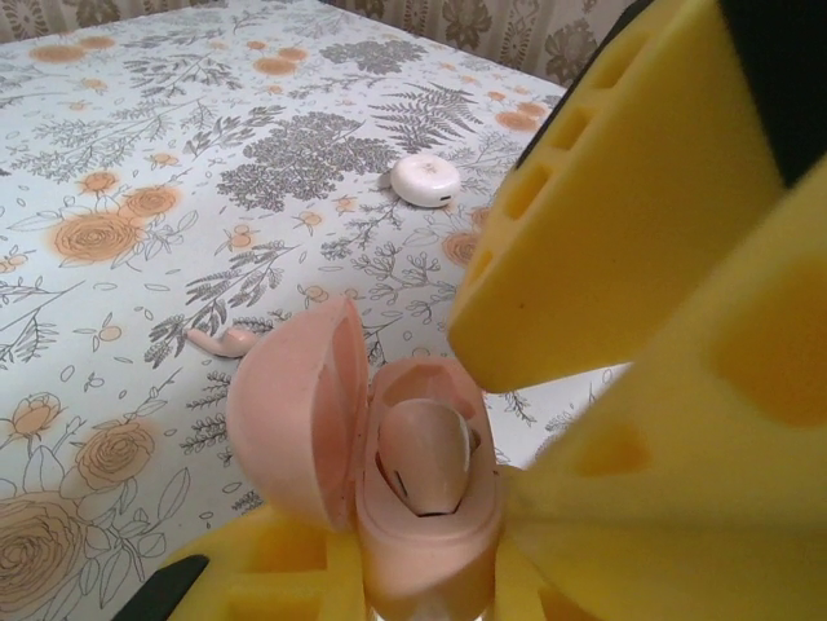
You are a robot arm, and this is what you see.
camera frame: the location of the salmon-pink charging case at (305, 414) relative to the earbud at (427, 439), as left/right, up/down, forward/back distances?
Answer: left 0.015 m, up 0.004 m and back 0.006 m
Is the earbud narrow enough to fit between gripper fingers opened all the way to 0.025 m? (Y/N)
Answer: Y
